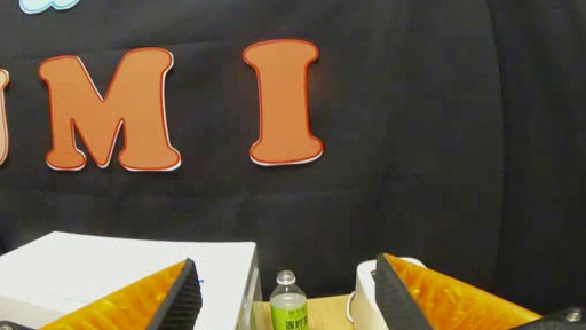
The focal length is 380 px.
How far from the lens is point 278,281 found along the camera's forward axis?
21.65 inches

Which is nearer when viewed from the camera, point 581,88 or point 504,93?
point 581,88

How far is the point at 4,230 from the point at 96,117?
0.489m

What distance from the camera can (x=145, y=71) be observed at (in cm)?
73.3

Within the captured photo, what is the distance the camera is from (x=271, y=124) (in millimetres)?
773

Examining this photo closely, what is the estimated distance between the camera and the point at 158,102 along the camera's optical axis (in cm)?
74.7

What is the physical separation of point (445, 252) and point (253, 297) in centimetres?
56.8

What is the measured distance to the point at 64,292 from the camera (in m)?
0.371

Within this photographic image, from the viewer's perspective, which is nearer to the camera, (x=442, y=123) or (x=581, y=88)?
(x=581, y=88)

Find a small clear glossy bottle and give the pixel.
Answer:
[288, 313]

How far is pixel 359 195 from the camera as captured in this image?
0.810 meters

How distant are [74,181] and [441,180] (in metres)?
0.865

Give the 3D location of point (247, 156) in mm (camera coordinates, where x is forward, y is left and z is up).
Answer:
(780, 96, 20)

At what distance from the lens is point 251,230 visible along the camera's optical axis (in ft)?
2.635

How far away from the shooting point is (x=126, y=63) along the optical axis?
0.727 metres

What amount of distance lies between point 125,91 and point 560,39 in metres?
0.994

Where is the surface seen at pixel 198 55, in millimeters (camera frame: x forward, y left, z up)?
(739, 206, 264)

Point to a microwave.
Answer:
[117,281]
